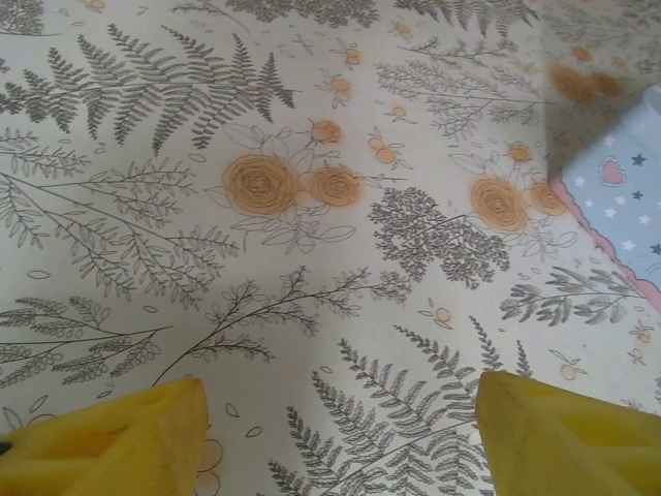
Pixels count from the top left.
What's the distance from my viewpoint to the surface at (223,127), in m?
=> Approximately 0.225 m.
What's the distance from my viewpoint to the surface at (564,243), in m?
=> Approximately 0.251 m.
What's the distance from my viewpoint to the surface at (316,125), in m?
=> Approximately 0.244 m.
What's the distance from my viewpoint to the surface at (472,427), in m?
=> Approximately 0.182 m.
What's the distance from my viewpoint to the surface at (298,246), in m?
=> Approximately 0.203 m.
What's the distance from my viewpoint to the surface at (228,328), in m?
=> Approximately 0.176 m.
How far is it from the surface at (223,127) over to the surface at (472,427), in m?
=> The distance is about 0.200 m.
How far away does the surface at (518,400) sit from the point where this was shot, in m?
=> Roughly 0.075 m.
